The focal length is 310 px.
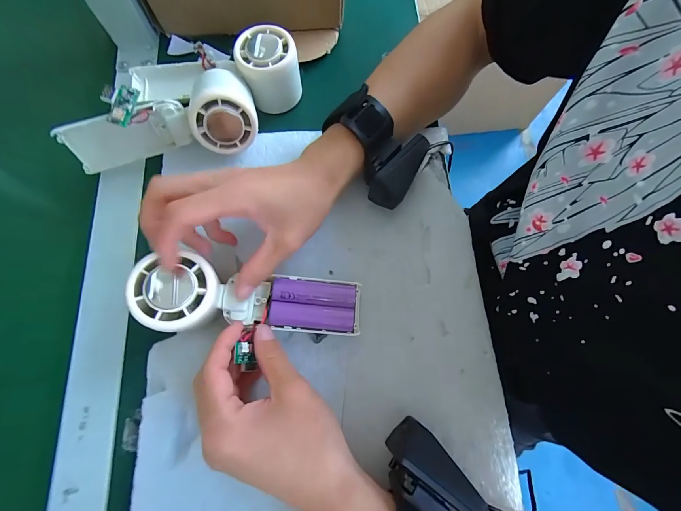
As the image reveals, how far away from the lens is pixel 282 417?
184 millimetres

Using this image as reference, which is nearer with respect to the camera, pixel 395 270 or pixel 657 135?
pixel 657 135

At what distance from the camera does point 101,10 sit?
30.6 cm

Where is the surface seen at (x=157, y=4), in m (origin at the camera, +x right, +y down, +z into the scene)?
(-0.186, -0.255, 0.319)

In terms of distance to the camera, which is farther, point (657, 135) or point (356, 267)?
point (356, 267)

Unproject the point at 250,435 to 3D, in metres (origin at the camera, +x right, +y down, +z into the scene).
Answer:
(-0.050, 0.100, 0.174)

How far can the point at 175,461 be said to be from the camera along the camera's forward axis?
0.758 feet

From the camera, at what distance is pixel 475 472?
0.774ft

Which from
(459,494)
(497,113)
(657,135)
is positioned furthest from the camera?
(497,113)

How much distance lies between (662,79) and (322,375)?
0.938 feet

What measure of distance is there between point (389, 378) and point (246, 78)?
11.54 inches

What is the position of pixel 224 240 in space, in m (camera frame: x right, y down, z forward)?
(-0.094, -0.012, 0.254)

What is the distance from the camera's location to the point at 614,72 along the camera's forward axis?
0.620ft

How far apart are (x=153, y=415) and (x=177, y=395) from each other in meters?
0.021

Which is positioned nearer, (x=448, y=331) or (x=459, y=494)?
(x=459, y=494)

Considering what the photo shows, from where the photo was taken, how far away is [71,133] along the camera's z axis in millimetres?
266

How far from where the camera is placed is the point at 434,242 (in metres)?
0.284

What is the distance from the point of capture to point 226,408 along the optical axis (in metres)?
0.180

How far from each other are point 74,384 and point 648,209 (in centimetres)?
41.8

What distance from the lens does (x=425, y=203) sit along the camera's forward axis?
11.54 inches

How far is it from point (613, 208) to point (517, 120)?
3.908 ft

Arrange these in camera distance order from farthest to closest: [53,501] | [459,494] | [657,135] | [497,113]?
[497,113] → [53,501] → [459,494] → [657,135]
